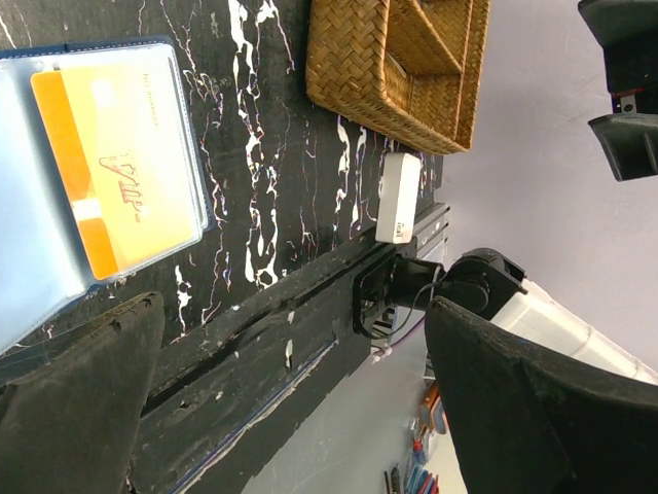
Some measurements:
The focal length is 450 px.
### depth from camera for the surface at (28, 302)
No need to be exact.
16 centimeters

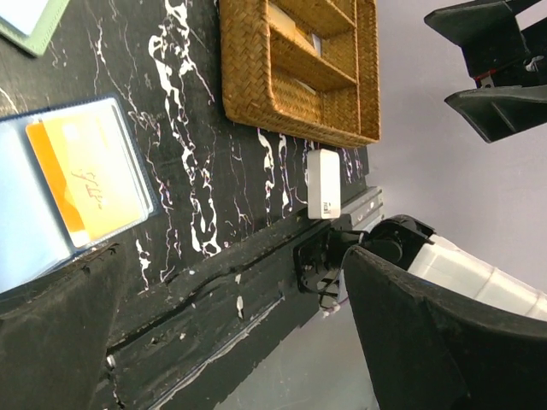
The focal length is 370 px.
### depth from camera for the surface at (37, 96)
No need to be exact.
23 centimeters

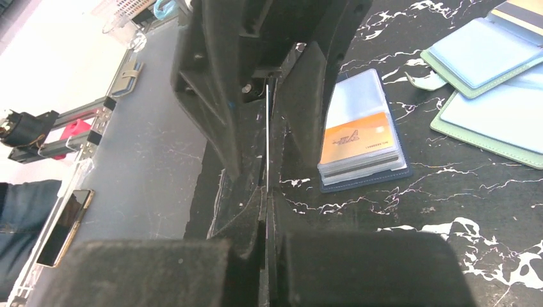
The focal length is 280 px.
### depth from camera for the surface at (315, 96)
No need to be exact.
19 centimeters

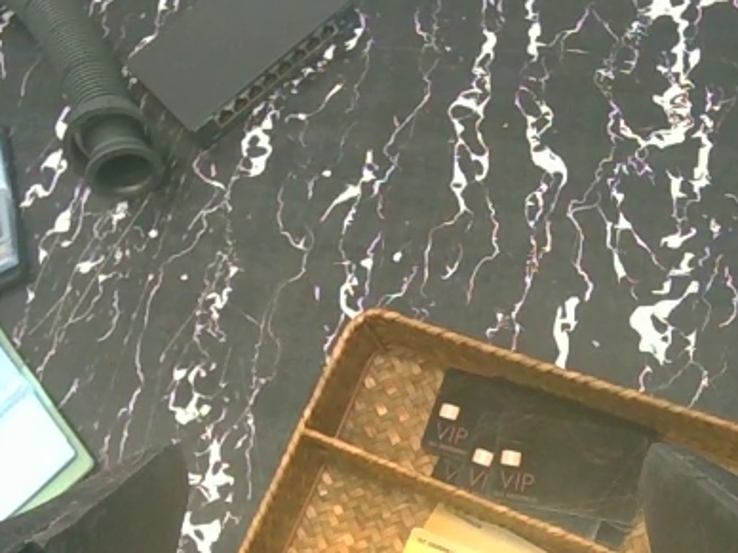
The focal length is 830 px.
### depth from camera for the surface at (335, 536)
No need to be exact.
49 centimeters

